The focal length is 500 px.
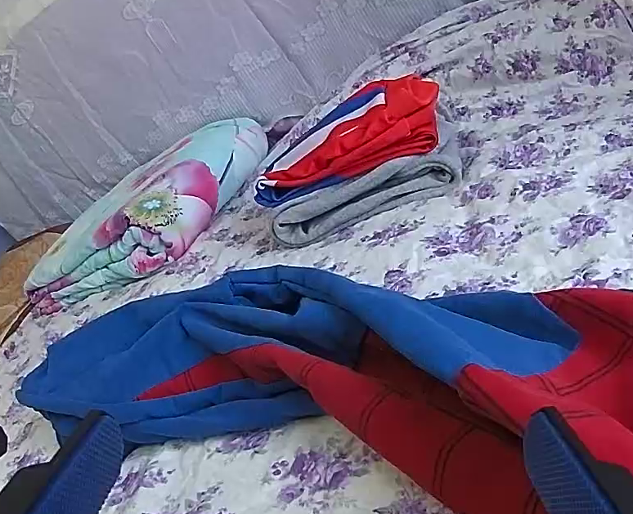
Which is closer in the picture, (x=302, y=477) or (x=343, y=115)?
(x=302, y=477)

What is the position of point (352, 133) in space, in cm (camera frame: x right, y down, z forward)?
(4.0, -14.1, 56.2)

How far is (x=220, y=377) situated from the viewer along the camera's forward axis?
1.116 ft

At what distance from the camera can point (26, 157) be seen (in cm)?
117.0

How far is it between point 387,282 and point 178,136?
0.82m

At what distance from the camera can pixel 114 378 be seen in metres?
0.36

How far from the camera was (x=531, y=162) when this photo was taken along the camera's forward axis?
1.614 feet

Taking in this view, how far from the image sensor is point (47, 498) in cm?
7.7

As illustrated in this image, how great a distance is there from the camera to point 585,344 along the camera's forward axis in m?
0.21

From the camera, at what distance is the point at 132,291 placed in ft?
2.31

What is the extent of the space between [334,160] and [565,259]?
0.30 metres

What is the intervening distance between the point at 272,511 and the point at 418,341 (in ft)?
0.41

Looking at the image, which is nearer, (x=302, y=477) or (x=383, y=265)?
(x=302, y=477)

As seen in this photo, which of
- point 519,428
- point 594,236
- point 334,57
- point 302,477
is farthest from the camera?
point 334,57

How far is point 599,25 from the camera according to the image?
59.7 cm

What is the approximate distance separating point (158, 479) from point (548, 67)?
714mm

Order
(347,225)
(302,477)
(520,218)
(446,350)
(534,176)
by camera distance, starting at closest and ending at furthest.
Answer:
(446,350) < (302,477) < (520,218) < (534,176) < (347,225)

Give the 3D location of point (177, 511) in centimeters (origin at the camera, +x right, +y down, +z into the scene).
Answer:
(-8.7, 15.7, 27.6)

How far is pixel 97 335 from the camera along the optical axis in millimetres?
399

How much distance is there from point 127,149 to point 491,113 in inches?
33.25

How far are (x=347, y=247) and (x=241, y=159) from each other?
0.48 m

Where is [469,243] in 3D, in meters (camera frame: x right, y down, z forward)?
(0.130, -0.012, 0.414)

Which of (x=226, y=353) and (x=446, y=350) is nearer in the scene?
(x=446, y=350)
